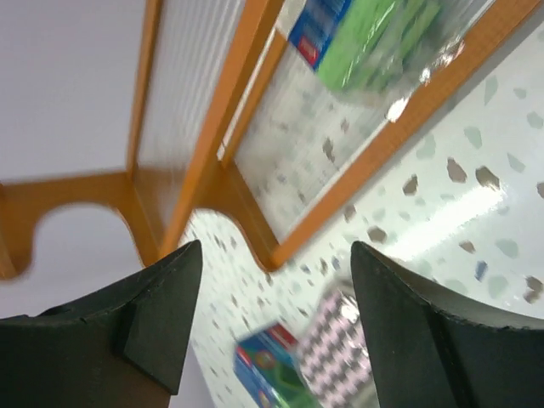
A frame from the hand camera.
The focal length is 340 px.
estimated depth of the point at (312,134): 37 cm.
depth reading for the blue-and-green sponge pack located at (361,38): 21 cm.
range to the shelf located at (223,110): 20 cm.
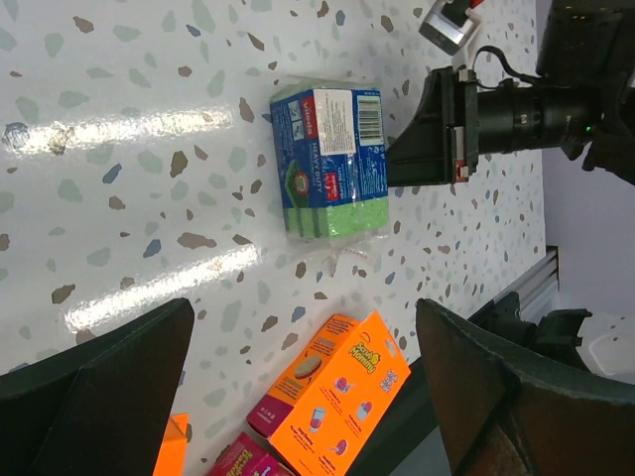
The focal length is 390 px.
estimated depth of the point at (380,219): 34 cm.
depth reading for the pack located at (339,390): 36 cm.
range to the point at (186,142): 29 cm.
